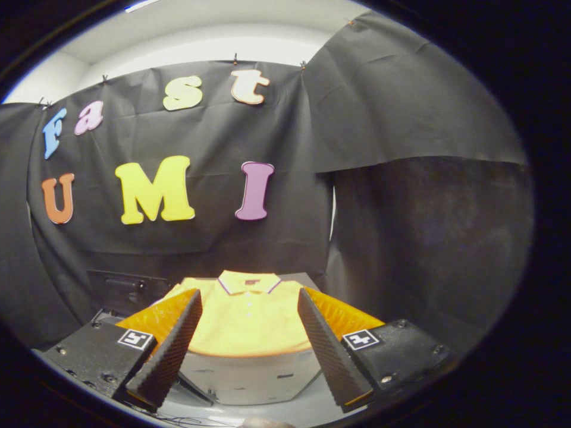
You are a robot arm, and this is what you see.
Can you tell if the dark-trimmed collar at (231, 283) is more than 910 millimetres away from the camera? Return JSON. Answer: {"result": false}
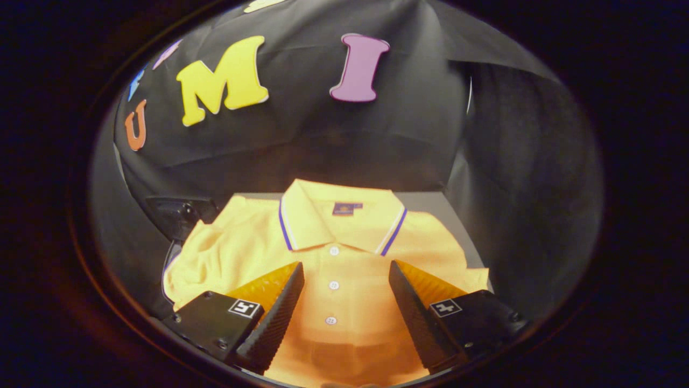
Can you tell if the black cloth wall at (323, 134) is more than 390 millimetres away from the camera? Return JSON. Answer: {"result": true}
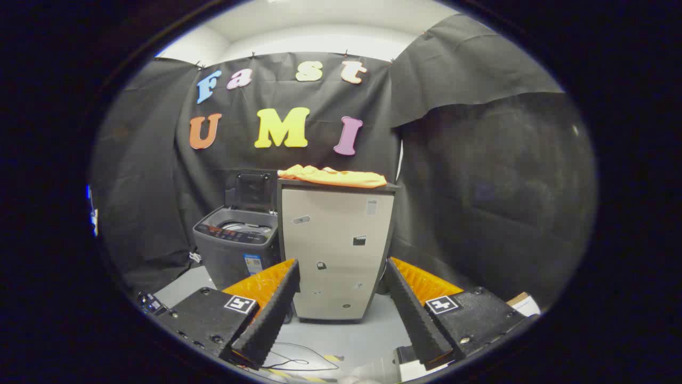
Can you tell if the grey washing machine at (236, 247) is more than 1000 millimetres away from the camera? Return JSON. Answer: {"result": false}
